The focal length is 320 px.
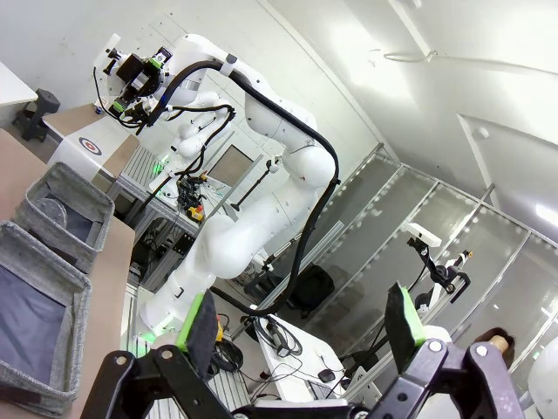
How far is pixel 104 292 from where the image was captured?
0.623 meters

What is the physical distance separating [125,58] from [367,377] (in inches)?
35.75

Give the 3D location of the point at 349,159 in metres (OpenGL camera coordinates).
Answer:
(0.873, 0.737, -4.073)

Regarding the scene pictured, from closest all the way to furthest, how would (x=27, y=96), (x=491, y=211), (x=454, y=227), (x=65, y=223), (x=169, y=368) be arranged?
(x=169, y=368) → (x=65, y=223) → (x=27, y=96) → (x=491, y=211) → (x=454, y=227)

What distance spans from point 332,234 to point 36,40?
359.9 centimetres

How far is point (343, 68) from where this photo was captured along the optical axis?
3.313m

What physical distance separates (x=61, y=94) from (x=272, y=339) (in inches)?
130.57

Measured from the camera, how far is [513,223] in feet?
7.315

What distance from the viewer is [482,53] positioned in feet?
4.953

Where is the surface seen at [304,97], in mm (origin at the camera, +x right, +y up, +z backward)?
(255, 1378, -3530)

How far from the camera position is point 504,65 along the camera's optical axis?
4.402 ft

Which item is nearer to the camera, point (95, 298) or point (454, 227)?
point (95, 298)

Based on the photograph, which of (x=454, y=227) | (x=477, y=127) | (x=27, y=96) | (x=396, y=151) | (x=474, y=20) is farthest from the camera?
(x=396, y=151)

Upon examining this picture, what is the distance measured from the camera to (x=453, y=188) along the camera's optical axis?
2.913 meters

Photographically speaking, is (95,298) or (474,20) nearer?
(95,298)

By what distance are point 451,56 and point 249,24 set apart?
2.168 meters

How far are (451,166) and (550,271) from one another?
157.0 centimetres

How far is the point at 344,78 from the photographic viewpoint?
3.495m

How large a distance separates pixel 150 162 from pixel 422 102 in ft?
7.769

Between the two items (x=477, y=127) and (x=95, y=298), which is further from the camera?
(x=477, y=127)

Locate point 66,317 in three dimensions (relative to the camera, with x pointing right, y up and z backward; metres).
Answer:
(-0.400, -0.188, -0.468)

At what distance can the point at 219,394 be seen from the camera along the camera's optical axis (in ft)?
2.779

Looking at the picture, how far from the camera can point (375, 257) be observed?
128.44 inches
